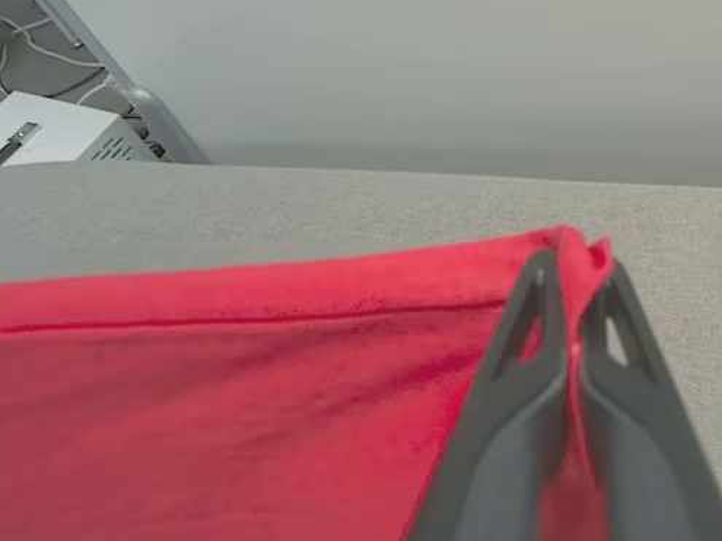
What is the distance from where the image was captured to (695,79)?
0.599 metres

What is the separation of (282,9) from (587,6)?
32.5 cm

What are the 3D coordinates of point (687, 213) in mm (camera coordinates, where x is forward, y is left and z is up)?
(451, -218, 37)

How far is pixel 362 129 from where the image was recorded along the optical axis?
880 millimetres

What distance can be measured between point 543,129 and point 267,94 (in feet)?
1.132

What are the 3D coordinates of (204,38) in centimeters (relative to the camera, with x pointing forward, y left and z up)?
(85.4, 17.2, 26.3)

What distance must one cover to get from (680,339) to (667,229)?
0.294 ft

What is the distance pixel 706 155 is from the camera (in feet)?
2.207

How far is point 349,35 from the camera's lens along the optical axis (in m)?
0.747

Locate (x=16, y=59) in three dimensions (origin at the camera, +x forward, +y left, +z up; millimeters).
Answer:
(1725, 727, 462)

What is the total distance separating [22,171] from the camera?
756mm

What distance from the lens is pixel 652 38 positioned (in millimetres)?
584

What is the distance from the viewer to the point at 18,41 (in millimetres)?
1773

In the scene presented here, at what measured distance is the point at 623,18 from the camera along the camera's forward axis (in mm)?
579

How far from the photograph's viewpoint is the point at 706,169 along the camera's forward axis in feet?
2.254
